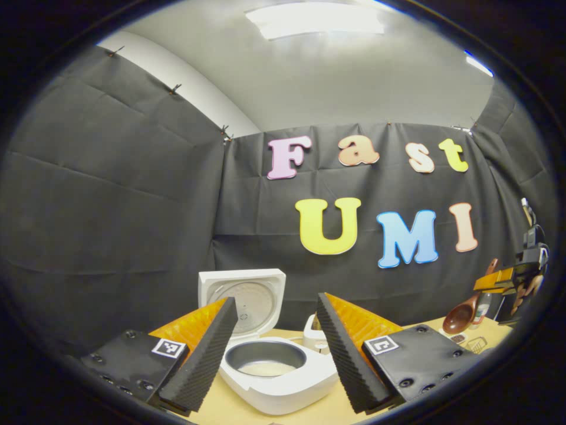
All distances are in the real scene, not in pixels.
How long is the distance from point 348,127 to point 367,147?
241 millimetres

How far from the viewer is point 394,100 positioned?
1.866 m

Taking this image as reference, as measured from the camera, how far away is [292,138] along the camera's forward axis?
125.9 cm

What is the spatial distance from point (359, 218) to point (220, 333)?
950 millimetres

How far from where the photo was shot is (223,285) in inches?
16.42

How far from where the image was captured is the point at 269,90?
2.223 meters

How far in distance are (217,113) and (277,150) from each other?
1.625 meters

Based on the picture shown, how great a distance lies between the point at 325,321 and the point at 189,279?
103.5 cm

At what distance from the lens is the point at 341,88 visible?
198.3 cm

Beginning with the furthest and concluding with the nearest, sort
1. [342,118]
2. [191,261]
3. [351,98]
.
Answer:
[342,118] → [351,98] → [191,261]

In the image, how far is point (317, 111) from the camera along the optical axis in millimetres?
2584

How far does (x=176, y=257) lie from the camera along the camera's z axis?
0.854 meters

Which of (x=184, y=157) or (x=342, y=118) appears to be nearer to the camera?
(x=184, y=157)

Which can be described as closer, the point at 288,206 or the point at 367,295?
the point at 367,295

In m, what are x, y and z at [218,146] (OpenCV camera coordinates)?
(-0.513, -0.605, 1.367)

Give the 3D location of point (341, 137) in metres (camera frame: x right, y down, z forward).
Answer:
(0.401, -0.573, 1.133)

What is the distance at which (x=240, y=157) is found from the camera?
53.13 inches

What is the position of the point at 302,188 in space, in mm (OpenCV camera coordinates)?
(114, -164, 1096)

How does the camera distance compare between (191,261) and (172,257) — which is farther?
(191,261)

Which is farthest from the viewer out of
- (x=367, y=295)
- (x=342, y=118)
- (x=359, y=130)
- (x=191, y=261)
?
(x=342, y=118)

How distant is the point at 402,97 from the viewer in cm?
174.7

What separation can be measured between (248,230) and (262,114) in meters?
2.677

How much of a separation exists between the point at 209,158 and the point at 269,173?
46.7 centimetres
